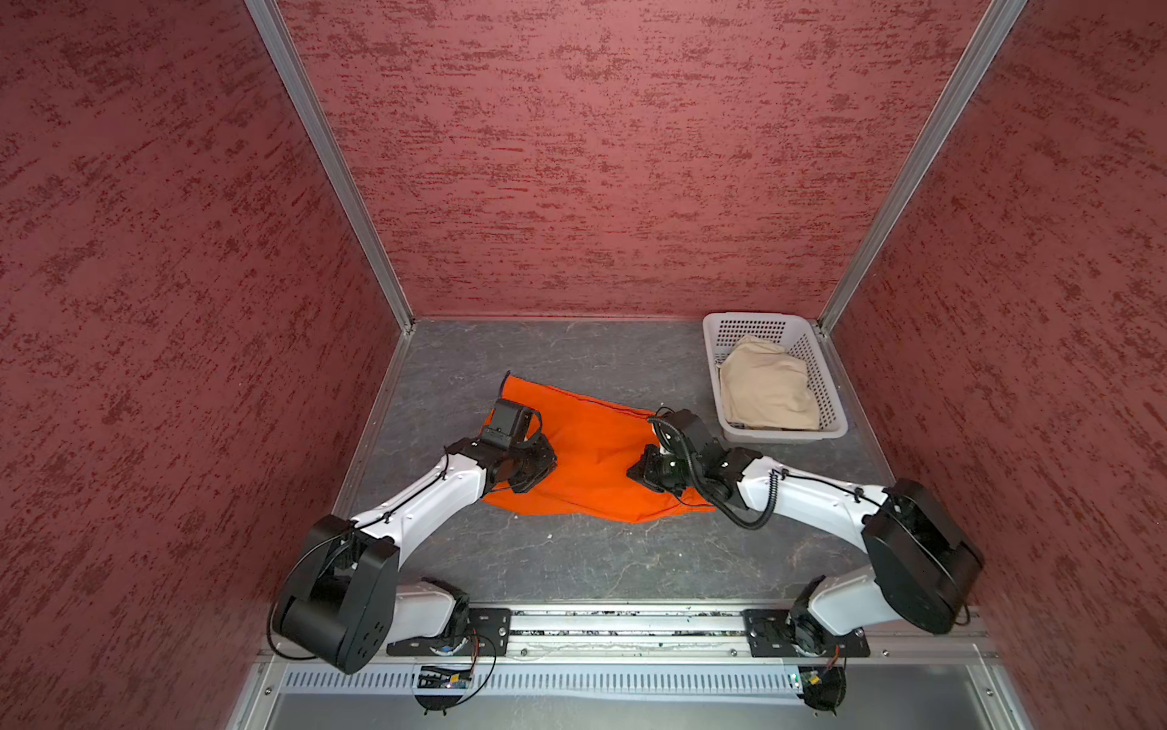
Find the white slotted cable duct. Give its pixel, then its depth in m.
(386, 679), 0.714 m
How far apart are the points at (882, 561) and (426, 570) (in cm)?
73.8
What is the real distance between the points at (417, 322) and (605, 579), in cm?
85.9
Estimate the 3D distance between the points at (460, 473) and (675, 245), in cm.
76.0
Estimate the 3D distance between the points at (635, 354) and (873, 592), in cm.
74.1
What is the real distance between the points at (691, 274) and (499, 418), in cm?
68.1
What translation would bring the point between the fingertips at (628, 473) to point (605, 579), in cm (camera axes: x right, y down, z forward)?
-4.5, 18.3, -5.0
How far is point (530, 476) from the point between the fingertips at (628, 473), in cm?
19.8
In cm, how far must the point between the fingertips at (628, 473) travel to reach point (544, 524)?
20.0
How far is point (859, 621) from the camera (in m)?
0.579
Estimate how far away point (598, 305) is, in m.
1.238
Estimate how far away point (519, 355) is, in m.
1.166
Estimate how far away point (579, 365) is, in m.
1.143
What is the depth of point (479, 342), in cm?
118.7
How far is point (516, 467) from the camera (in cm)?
72.7
